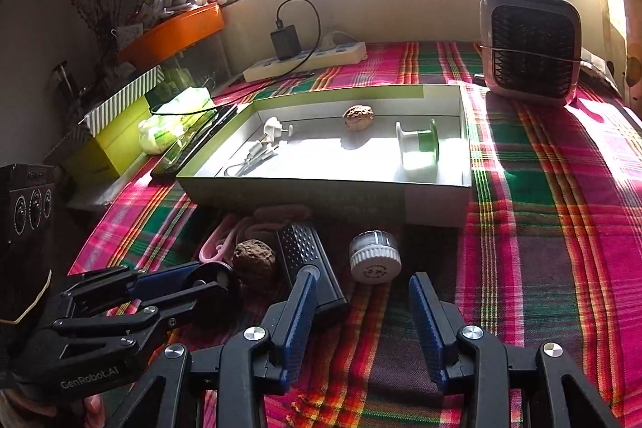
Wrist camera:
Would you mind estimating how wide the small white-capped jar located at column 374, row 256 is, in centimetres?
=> approx. 2.6 centimetres
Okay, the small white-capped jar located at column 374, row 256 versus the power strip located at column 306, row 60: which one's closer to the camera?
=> the small white-capped jar
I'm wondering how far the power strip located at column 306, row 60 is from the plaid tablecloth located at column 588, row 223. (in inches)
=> approx. 19.6 inches
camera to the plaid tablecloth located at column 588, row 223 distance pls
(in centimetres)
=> approx. 14.8 centimetres
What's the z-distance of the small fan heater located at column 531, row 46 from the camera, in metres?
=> approx. 0.213 metres
